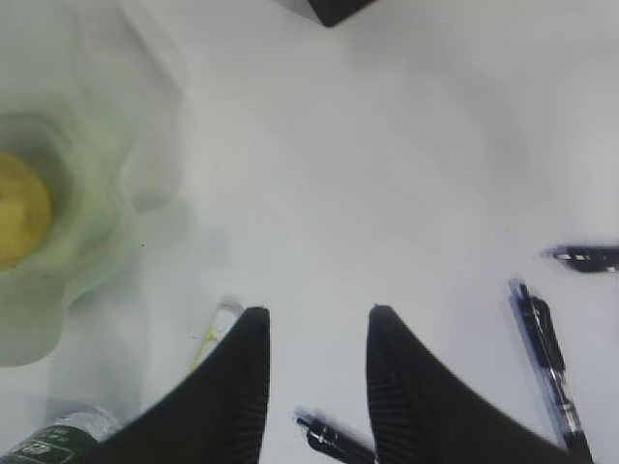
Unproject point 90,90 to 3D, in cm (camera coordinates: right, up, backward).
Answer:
(-13.7, 7.8, -29.8)

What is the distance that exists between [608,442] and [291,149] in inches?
10.26

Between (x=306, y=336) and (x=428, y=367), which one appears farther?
(x=306, y=336)

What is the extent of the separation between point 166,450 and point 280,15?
291 millimetres

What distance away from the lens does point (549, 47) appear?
11.59 inches

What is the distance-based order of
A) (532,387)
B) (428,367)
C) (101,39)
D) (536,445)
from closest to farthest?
(536,445) → (428,367) → (532,387) → (101,39)

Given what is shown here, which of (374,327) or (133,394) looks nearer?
(374,327)

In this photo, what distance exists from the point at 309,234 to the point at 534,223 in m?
0.137

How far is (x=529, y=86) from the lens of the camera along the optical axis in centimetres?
29.4

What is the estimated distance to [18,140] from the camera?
0.311m

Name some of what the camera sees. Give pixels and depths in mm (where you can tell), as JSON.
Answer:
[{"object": "black pen holder", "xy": [333, 9]}, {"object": "pear", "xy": [19, 209], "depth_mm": 267}]

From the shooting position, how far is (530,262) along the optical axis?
0.955ft

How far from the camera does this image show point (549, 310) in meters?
0.283

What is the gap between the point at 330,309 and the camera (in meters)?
0.299

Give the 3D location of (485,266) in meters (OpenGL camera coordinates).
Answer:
(0.107, -0.031, -0.293)

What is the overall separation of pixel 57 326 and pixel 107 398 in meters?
0.068

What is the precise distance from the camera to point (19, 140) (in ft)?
1.022

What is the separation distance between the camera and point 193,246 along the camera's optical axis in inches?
12.04
